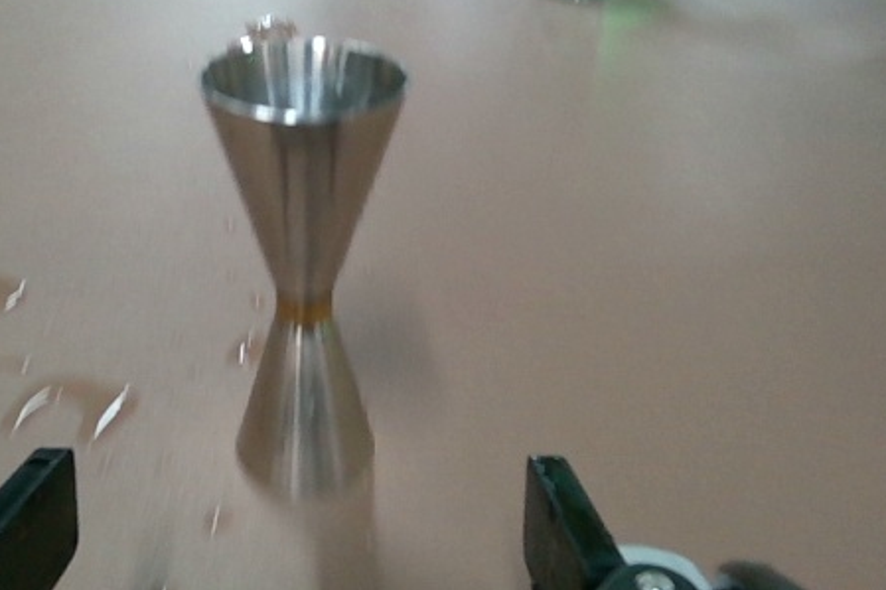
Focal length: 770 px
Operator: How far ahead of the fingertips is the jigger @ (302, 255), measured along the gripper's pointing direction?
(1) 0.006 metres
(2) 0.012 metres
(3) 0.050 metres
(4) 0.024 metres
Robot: (4)
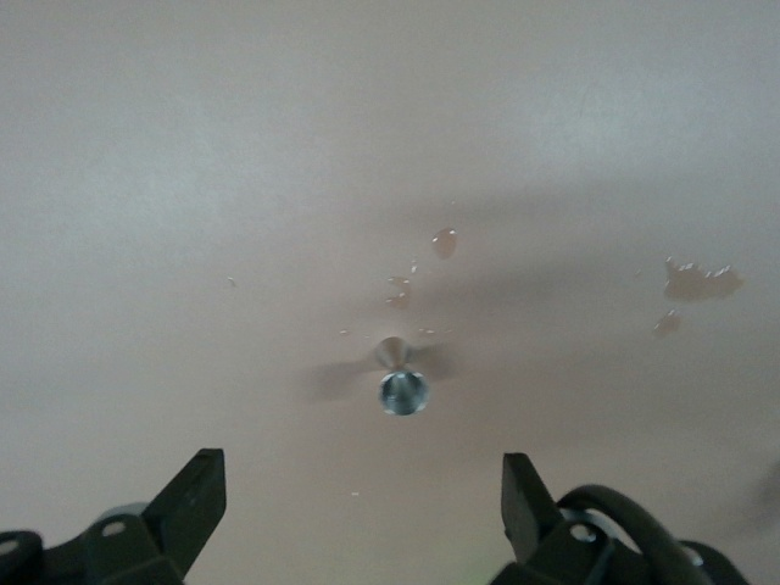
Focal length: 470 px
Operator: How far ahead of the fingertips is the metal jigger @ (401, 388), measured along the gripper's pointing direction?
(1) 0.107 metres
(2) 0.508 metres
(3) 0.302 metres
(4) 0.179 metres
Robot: (3)
